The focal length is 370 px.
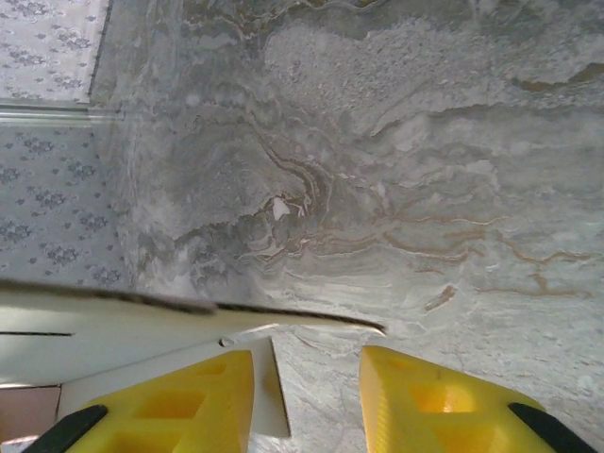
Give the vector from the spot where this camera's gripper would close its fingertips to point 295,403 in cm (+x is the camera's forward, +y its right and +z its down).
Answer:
(23.7, -0.8, 12.3)

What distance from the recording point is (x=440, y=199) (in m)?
0.194

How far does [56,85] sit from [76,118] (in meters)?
0.080

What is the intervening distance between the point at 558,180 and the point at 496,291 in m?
0.058

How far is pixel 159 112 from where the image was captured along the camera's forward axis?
18.33 inches

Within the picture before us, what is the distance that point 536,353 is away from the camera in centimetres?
16.9

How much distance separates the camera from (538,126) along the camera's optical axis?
15.5cm

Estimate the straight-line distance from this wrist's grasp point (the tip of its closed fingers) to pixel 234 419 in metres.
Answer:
0.026

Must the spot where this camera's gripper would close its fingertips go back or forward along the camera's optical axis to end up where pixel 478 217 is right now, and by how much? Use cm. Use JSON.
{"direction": "forward", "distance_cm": 8.7}

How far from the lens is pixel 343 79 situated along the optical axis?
9.10 inches

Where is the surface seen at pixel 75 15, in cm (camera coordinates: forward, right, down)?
(57.4, -35.9, -33.3)

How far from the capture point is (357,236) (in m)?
0.243

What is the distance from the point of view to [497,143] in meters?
0.168

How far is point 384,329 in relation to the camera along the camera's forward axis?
9.35 inches

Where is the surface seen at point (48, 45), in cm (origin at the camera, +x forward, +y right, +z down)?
(61.3, -42.8, -30.4)

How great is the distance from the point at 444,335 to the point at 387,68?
6.02 inches

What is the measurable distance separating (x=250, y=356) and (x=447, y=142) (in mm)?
150

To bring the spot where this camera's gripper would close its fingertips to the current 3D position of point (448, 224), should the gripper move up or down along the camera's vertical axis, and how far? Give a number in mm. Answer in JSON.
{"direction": "up", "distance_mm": 37}

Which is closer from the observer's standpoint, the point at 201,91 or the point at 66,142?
the point at 201,91

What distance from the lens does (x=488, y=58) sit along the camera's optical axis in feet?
0.544

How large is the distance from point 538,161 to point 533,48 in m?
0.047

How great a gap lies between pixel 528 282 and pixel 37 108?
89.2 centimetres

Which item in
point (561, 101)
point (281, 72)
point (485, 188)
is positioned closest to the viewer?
point (561, 101)

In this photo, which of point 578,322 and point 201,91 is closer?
point 578,322

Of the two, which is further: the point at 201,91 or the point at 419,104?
the point at 201,91

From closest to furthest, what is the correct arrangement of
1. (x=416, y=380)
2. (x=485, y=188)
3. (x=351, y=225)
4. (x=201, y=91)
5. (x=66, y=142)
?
(x=416, y=380)
(x=485, y=188)
(x=351, y=225)
(x=201, y=91)
(x=66, y=142)

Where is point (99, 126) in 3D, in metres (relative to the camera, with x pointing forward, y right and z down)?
(0.703, -0.392, -0.192)
